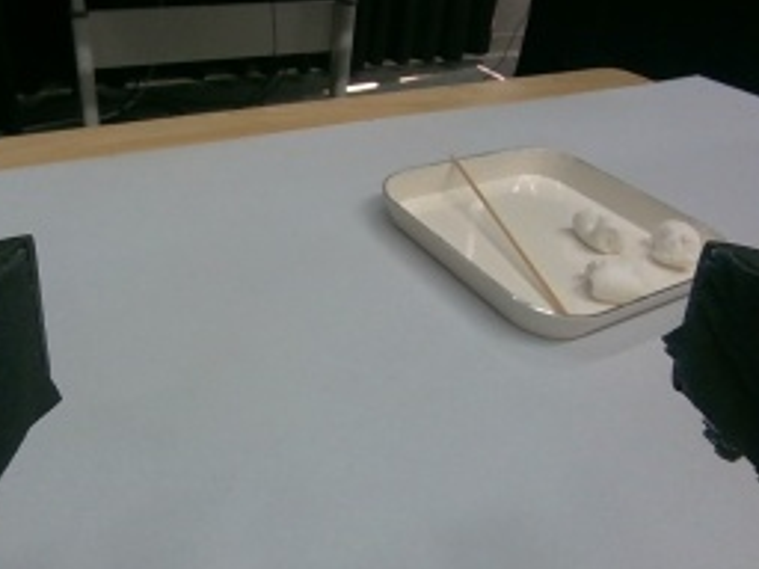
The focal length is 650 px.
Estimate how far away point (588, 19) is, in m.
1.277
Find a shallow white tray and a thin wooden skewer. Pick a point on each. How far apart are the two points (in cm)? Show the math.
Shallow white tray: at (538, 182), depth ≈ 42.7 cm
Thin wooden skewer: at (505, 229), depth ≈ 37.0 cm
Difference in the image plane ≈ 5.1 cm
Depth difference = 42.7 - 37.0 = 5.7 cm
Total distance = √(difference in the image plane² + depth difference²) = √(5.1² + 5.7²) = 7.6 cm
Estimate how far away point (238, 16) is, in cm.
174.7
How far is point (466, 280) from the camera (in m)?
0.318
